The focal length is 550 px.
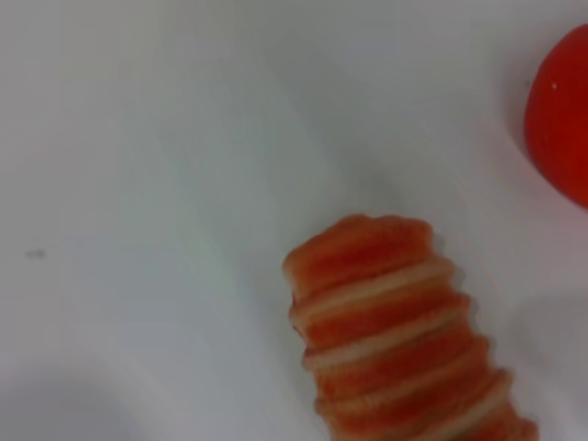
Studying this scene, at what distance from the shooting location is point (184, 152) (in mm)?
224

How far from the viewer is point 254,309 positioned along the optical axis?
206 mm

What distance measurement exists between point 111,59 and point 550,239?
0.626ft

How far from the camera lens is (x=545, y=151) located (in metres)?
0.201

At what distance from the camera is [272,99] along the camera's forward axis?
0.752 feet

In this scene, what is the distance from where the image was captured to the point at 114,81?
0.233 meters

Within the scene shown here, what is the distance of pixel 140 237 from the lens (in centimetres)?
21.5

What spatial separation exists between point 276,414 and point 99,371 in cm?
6.5

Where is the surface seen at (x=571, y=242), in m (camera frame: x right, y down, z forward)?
(0.101, 0.008, 0.210)

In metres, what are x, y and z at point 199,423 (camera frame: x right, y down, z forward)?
(-0.035, 0.070, 0.196)

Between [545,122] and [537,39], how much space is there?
5.5 cm

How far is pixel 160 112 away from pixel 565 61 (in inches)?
6.01

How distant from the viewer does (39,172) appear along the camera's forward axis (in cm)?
22.3

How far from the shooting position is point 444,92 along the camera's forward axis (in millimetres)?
228

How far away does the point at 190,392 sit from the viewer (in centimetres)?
19.9

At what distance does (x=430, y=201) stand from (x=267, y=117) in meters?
0.073

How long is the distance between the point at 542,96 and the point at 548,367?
0.095m

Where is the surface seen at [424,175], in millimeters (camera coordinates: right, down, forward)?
(49, -18, 219)
